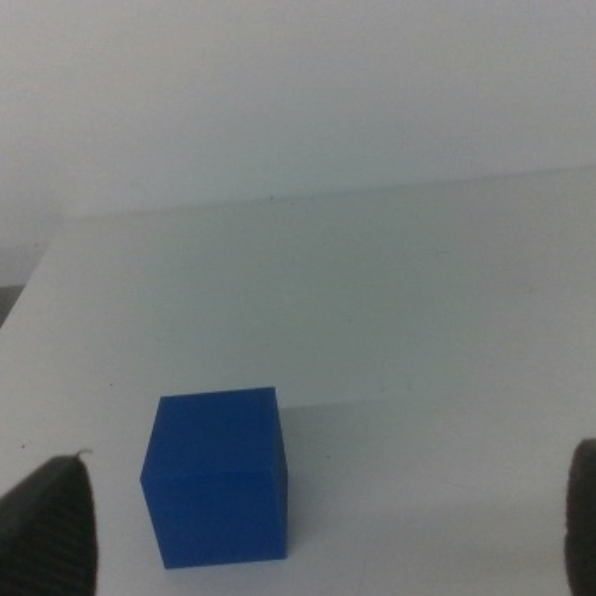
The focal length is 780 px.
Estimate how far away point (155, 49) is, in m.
0.562
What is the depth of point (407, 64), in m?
0.570
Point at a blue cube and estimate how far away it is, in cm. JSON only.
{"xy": [214, 459], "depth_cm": 29.2}
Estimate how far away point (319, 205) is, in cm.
60.6
